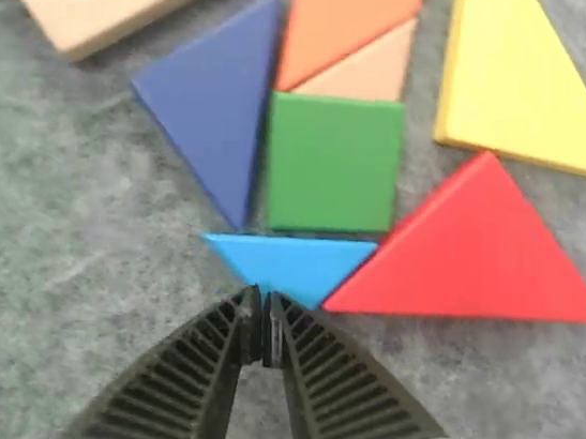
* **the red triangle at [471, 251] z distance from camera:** 13.9 centimetres.
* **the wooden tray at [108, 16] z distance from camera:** 12.1 centimetres.
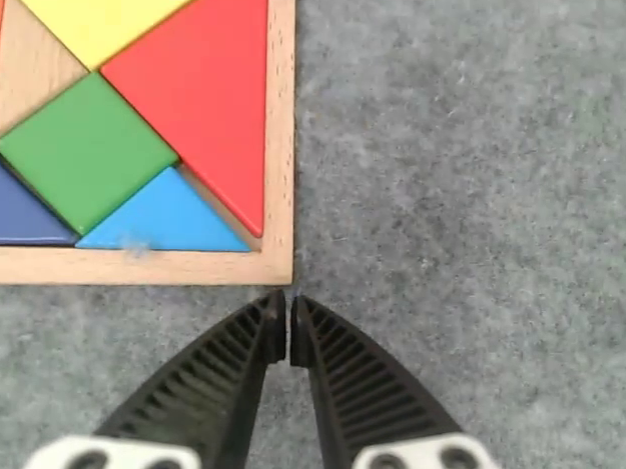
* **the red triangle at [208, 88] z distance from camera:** 14.1 centimetres.
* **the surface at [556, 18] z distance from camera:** 17.0 centimetres.
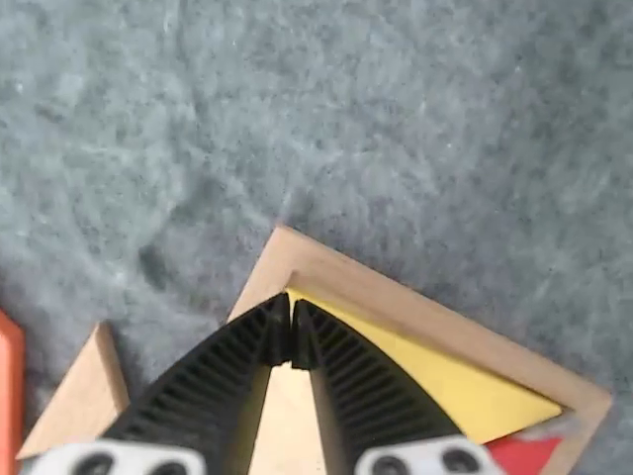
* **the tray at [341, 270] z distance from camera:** 13.7 centimetres.
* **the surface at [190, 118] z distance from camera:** 13.2 centimetres.
